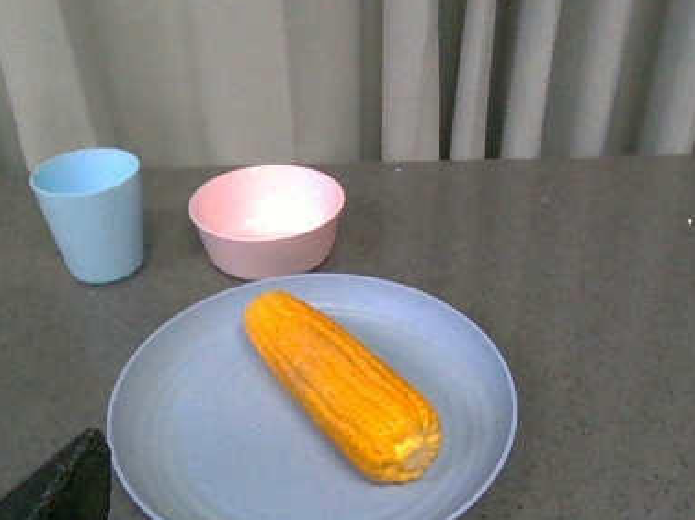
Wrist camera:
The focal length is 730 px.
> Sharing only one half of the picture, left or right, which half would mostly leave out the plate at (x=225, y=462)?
right
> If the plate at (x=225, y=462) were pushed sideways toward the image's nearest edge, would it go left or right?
left
